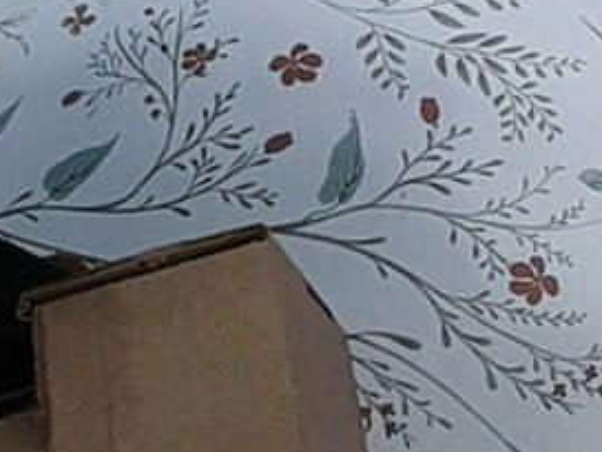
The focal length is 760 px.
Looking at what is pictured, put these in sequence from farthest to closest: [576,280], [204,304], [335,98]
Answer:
1. [335,98]
2. [576,280]
3. [204,304]

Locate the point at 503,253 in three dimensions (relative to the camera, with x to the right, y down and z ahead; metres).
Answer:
(0.059, 0.008, 0.215)

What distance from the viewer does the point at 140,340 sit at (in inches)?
5.13

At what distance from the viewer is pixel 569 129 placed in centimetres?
22.3

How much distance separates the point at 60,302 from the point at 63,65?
0.16m

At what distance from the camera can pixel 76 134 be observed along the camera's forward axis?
0.26 m

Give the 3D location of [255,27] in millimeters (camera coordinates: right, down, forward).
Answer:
(-15, -70, 260)

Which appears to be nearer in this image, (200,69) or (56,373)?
(56,373)

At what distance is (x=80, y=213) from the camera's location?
248 millimetres

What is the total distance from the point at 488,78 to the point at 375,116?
0.127 feet

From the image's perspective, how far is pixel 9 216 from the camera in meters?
0.26

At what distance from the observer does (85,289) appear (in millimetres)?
136

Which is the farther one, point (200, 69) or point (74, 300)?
point (200, 69)

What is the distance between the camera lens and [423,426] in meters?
0.20

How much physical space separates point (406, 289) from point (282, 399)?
102mm

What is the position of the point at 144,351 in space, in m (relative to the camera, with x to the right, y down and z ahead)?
(-0.027, 0.022, 0.129)

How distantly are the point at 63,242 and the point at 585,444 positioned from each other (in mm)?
176

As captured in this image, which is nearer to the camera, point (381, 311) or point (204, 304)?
point (204, 304)

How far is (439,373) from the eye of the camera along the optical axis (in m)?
0.21

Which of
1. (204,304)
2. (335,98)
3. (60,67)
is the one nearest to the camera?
(204,304)

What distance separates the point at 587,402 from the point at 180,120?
0.517 feet

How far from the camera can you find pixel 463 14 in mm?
244

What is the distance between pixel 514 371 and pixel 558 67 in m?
0.10
